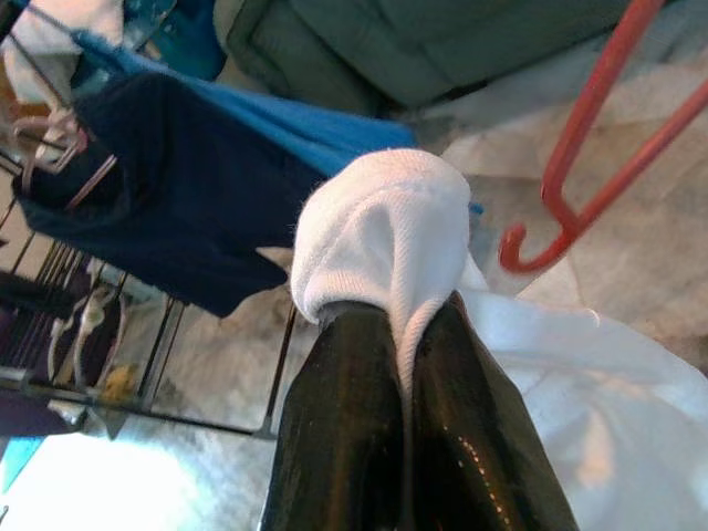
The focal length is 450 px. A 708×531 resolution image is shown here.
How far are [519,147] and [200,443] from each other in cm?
113.1

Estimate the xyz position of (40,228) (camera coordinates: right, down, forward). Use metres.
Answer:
(-0.433, -0.048, 0.610)

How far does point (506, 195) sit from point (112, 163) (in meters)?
0.721

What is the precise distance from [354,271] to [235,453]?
1.215 metres

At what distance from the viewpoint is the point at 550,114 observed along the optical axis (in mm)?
945

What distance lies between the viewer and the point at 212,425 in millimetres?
1026

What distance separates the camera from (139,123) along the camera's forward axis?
0.539 m

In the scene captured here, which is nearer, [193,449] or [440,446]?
[440,446]

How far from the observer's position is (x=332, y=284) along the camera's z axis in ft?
0.265

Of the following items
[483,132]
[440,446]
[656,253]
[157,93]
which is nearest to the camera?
[440,446]

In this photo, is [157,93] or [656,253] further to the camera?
[656,253]

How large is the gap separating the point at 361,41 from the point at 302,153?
555 millimetres

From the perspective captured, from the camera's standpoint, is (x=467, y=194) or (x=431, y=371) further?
(x=467, y=194)

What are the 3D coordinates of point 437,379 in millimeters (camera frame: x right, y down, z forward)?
(11, 16, 63)

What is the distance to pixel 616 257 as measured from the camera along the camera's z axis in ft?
2.525

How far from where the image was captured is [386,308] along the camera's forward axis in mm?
76

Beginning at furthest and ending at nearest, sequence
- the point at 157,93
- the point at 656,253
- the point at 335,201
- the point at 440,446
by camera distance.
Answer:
the point at 656,253, the point at 157,93, the point at 335,201, the point at 440,446

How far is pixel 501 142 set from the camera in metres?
1.000

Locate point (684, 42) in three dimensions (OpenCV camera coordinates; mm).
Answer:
(617, -418, 847)

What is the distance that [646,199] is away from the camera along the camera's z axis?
2.545ft

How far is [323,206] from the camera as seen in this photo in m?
0.086

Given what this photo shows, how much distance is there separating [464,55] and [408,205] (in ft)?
3.420
